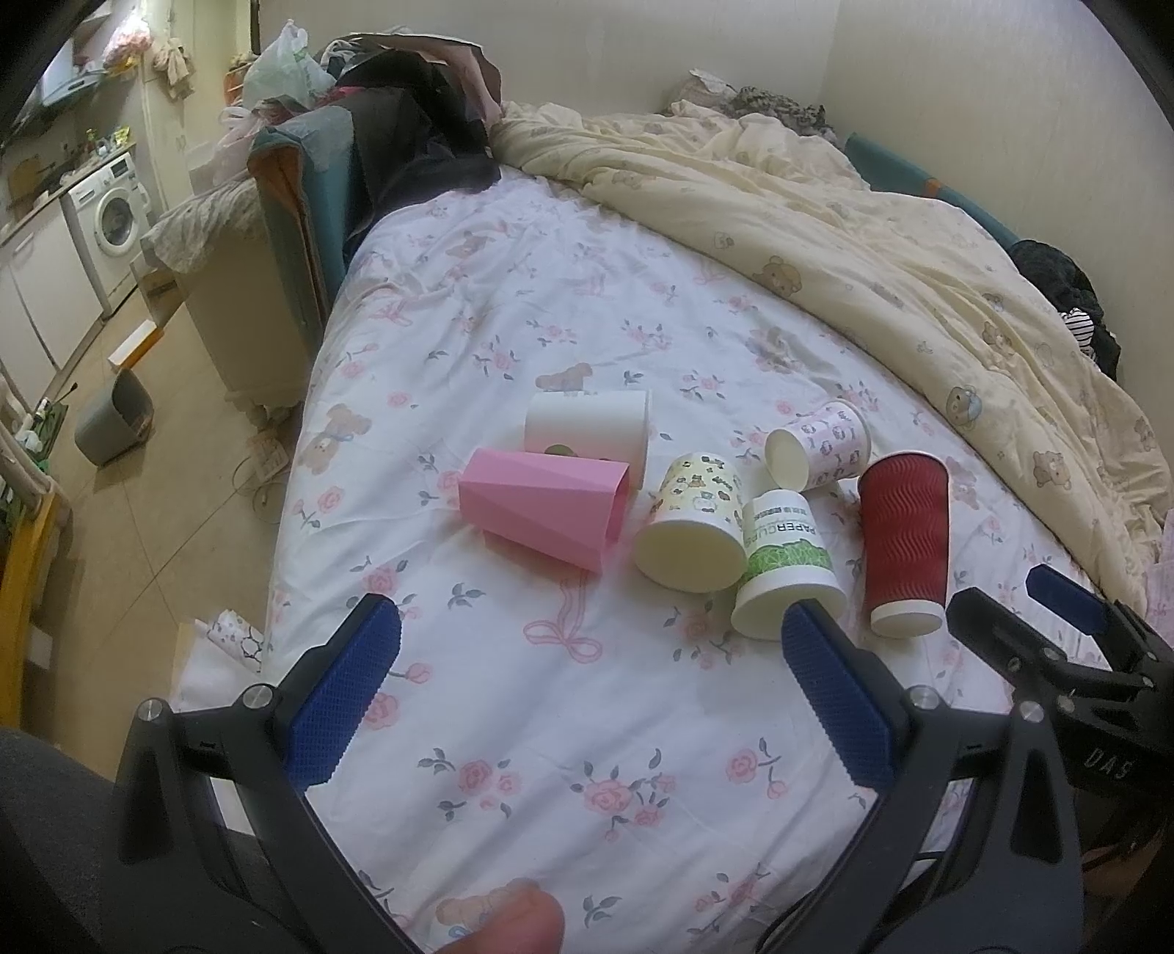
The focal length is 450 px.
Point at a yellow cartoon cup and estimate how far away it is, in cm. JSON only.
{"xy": [694, 525], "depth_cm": 24.4}
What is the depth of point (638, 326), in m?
0.459
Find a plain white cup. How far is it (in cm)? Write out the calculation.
Pixel: (588, 434)
Endpoints: (525, 425), (648, 441)
Size in pixels = √((648 - 525)² + (441 - 425)²) = 124 px
True size ≈ 8.2 cm
Distance from the camera = focal length × true size / size in pixels = 450 × 8.2 / 124 = 29.8 cm
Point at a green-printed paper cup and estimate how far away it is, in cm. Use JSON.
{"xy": [786, 566], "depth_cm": 23.8}
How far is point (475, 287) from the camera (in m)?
0.454
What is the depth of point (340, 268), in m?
0.448
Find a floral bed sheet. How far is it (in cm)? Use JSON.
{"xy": [514, 279], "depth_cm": 46.8}
